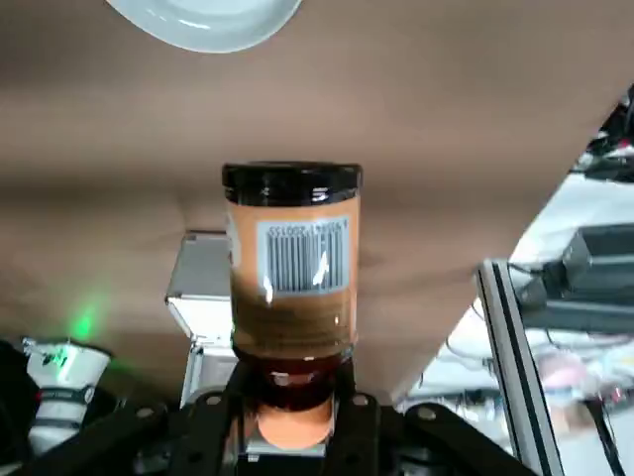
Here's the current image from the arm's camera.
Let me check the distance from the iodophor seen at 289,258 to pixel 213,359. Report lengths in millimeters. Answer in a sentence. The distance separating the iodophor seen at 289,258 and pixel 213,359 is roughly 620 millimeters.
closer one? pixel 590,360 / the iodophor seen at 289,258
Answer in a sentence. Of pixel 590,360 and the iodophor seen at 289,258, the lower depth value goes to the iodophor seen at 289,258.
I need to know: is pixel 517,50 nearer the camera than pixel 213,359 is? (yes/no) yes
